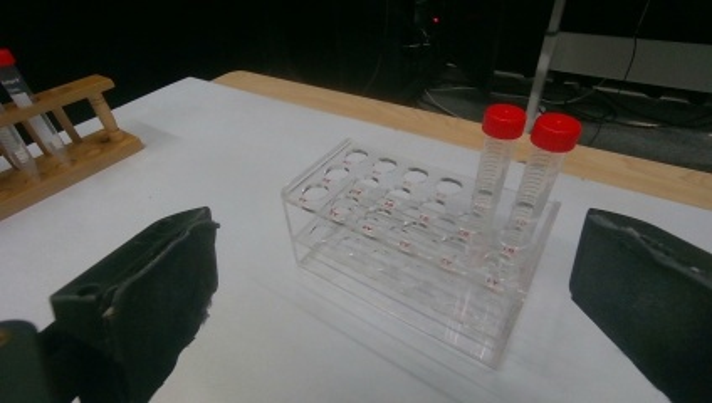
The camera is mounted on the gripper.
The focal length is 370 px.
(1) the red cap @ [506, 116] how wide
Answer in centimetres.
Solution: Around 1.9 centimetres, I'd say.
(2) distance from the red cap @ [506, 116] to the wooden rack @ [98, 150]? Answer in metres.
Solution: About 0.437 metres.
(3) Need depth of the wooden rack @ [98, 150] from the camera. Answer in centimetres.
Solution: It's 41.5 centimetres away.
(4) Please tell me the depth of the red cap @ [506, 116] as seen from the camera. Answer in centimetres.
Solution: 18.5 centimetres from the camera.
